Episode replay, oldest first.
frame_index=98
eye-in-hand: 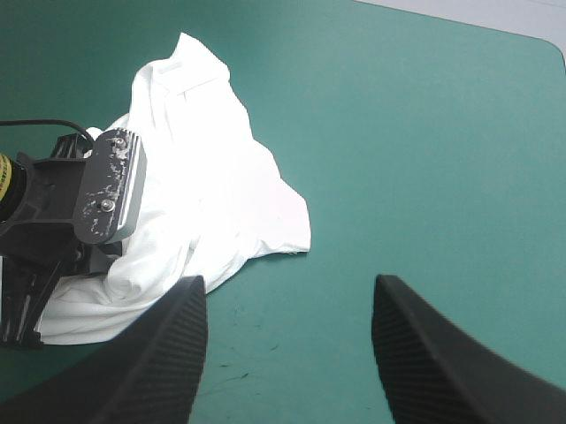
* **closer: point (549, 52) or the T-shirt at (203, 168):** the T-shirt at (203, 168)
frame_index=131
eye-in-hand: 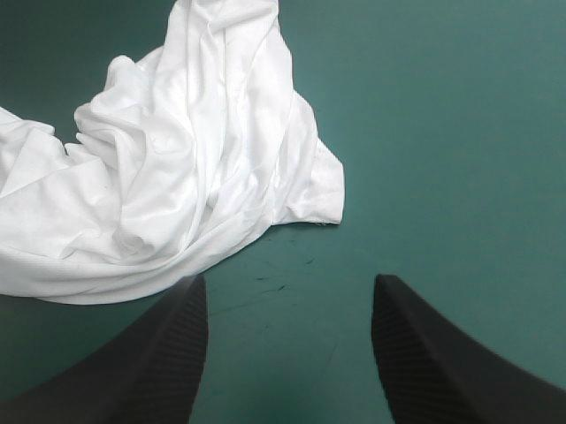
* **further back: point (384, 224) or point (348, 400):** point (384, 224)
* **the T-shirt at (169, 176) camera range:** 35.5 centimetres
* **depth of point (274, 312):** 35.4 centimetres
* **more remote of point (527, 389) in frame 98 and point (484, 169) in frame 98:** point (484, 169) in frame 98
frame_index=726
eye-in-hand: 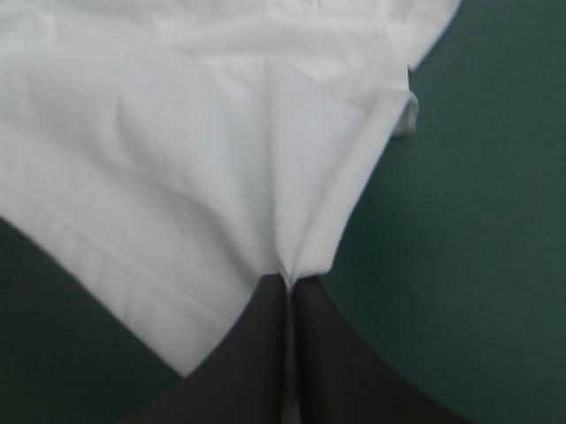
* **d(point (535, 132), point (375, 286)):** 12.9 centimetres
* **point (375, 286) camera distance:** 27.1 centimetres
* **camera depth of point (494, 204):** 25.8 centimetres
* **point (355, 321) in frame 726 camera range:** 27.2 centimetres
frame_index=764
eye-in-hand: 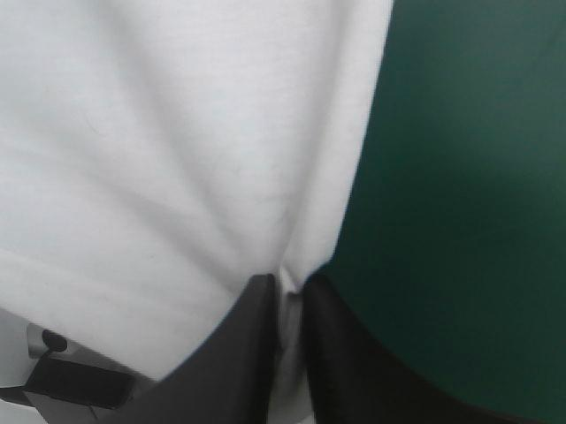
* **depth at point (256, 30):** 12.5 centimetres
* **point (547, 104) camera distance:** 11.5 centimetres
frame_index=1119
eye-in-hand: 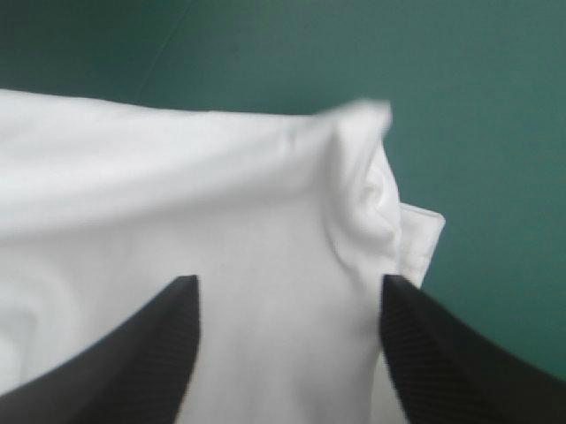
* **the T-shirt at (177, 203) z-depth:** 16.2 centimetres
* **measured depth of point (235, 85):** 16.5 centimetres
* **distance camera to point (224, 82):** 16.5 centimetres
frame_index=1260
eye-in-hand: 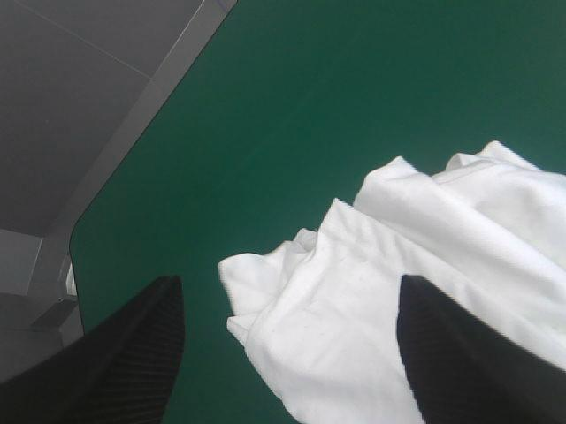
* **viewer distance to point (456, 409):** 8.5 centimetres
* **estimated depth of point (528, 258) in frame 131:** 37.8 centimetres
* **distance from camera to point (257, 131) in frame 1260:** 38.2 centimetres
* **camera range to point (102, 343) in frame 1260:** 8.4 centimetres
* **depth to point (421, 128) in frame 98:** 54.1 centimetres
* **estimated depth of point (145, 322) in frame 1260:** 9.4 centimetres
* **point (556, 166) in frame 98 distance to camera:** 52.8 centimetres
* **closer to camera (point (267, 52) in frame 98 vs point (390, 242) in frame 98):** point (390, 242) in frame 98
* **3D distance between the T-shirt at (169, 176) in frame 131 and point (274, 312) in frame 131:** 14.0 centimetres
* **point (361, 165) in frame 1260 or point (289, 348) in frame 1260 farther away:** point (361, 165) in frame 1260
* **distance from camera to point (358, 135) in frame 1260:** 31.1 centimetres
